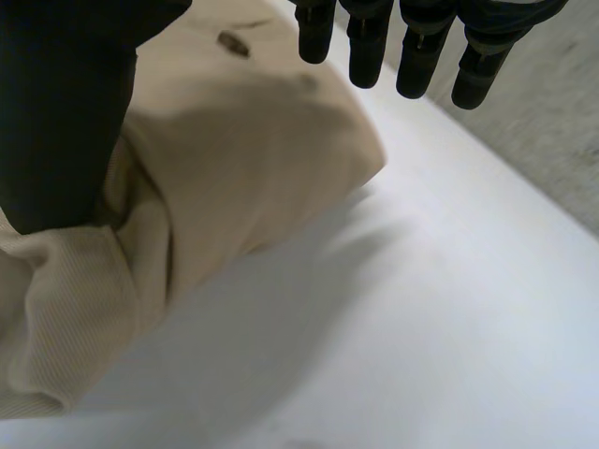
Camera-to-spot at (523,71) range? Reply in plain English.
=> Roughly 19.3 inches.
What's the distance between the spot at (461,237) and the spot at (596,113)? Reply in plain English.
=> Roughly 12.5 inches in a straight line.
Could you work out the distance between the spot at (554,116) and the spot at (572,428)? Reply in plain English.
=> ~16.5 inches
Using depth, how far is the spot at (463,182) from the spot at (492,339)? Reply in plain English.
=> ~8.1 inches
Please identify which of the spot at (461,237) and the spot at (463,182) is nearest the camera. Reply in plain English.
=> That's the spot at (461,237).
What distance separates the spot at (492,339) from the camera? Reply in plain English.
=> Depth: 8.9 inches.
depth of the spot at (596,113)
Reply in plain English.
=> The camera is 17.7 inches from the spot at (596,113).
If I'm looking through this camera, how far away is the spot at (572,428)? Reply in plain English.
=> Looks like 7.9 inches.
